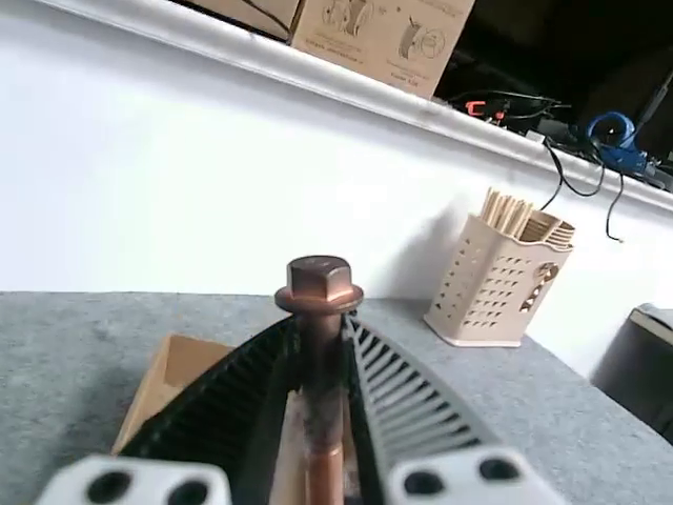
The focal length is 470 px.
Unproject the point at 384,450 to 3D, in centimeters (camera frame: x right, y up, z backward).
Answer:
(0.8, -3.4, -8.1)

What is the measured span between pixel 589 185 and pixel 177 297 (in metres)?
0.67

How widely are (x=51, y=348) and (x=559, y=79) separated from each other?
1.02 m

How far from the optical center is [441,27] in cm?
55.6

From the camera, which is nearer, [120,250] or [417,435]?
[417,435]

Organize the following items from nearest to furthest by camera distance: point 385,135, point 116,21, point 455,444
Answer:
point 455,444 < point 116,21 < point 385,135

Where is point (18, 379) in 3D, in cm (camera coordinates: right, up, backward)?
(-24.0, -9.7, -35.9)

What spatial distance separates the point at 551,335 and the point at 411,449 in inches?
36.59

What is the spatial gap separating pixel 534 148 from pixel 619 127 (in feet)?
1.03

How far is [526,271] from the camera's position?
649 millimetres

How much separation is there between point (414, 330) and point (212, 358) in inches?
13.91

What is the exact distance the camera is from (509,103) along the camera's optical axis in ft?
2.37

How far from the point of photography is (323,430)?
134 mm

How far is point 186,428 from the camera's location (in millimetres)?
90

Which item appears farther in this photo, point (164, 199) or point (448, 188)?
point (448, 188)

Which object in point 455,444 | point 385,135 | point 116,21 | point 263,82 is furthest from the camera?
point 385,135

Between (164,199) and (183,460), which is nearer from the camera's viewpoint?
(183,460)

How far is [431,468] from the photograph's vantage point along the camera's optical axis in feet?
0.24

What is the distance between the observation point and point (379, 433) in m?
0.09

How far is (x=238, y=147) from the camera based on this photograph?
508mm

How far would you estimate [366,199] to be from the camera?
0.62m

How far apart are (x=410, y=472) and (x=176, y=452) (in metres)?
0.04

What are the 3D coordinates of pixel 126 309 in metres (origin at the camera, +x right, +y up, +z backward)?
(-0.215, -0.061, -0.491)
